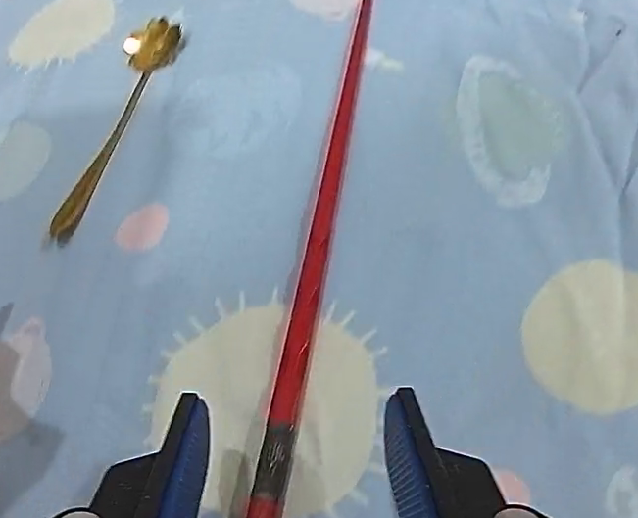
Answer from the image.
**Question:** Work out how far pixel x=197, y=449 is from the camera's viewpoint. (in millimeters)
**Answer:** 103 mm.

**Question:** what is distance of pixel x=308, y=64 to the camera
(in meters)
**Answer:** 0.23 m.

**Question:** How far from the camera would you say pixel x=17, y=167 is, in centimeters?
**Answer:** 22 cm.

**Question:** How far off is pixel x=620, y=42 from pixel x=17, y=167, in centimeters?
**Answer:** 26 cm.

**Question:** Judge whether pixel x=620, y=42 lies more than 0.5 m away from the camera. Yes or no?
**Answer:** No.

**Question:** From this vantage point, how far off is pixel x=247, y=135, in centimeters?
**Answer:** 21 cm.

